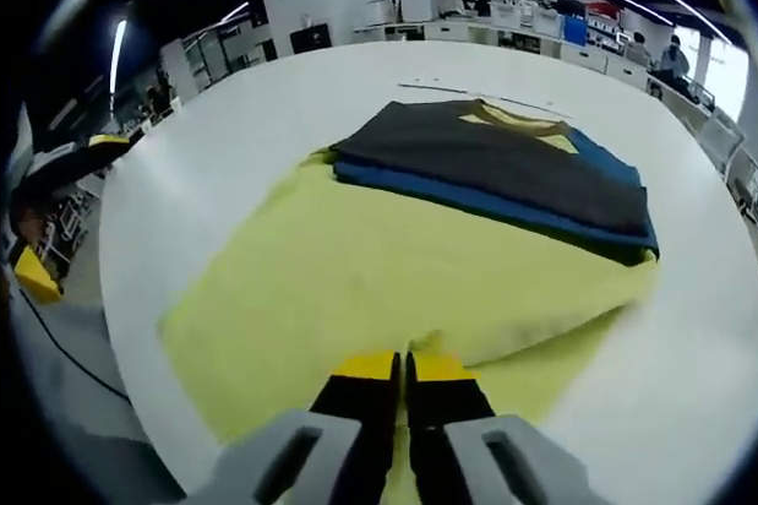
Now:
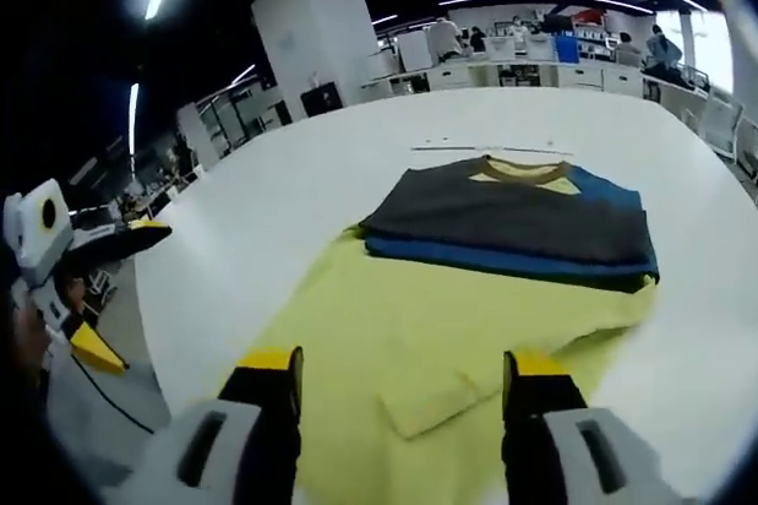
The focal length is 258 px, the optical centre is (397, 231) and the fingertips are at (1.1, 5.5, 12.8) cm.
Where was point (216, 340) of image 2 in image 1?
[169, 267]
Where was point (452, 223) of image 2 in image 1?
[433, 158]
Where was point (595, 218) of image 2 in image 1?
[592, 181]
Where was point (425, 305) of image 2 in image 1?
[394, 241]
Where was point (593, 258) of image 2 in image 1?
[588, 219]
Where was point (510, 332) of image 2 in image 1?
[490, 285]
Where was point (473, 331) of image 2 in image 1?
[447, 277]
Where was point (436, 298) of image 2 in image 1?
[407, 234]
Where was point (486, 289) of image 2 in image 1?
[464, 230]
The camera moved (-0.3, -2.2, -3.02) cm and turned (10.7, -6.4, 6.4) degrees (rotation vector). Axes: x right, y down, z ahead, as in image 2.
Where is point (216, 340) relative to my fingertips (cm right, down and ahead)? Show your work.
Same point in image 1: (169, 267)
Lens distortion: too large to triangulate
Depth by eye ≈ 22.3 cm
Right of the camera ≈ -20.8 cm
Down from the camera ≈ 12.5 cm
Offset = (right, down, depth) − fingertips = (-20.8, 12.5, 22.3) − (1.1, 5.5, 12.8) = (-21.9, 7.0, 9.5) cm
If I closed now, would that point be between the fingertips? no
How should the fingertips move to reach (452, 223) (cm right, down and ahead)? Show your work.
Same point in image 1: (433, 158)
Lens distortion: too large to triangulate
Depth by eye ≈ 26.6 cm
Right of the camera = (x − centre x) × depth ÷ focal length = (452 − 397) × 26.6 ÷ 258 = 5.7 cm
Down from the camera = (y − centre y) × depth ÷ focal length = (223 − 231) × 26.6 ÷ 258 = -0.8 cm
Offset = (right, down, depth) − fingertips = (5.7, -0.8, 26.6) − (1.1, 5.5, 12.8) = (4.6, -6.3, 13.8) cm
If I closed now, would that point be between the fingertips? no
